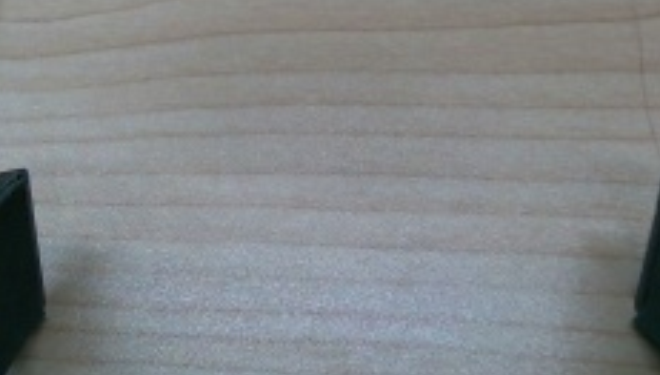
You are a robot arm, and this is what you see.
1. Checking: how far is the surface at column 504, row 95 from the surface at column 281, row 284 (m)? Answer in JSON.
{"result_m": 0.054}
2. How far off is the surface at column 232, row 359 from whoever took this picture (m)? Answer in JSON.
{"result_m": 0.094}
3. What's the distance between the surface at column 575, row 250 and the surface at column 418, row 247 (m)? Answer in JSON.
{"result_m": 0.025}
